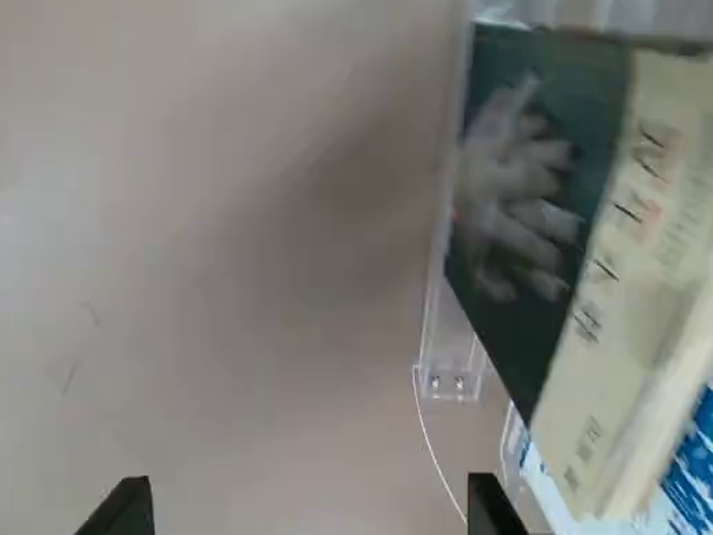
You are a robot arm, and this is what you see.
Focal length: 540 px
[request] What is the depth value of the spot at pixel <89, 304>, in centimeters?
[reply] 42 cm
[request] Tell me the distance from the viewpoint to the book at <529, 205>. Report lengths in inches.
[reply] 10 in
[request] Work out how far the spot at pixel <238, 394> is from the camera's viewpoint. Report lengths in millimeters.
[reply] 453 mm
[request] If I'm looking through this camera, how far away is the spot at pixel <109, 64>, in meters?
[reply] 0.34 m
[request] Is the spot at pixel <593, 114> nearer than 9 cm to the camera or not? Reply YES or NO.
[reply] NO
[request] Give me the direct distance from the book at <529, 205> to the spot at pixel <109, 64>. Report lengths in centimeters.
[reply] 27 cm
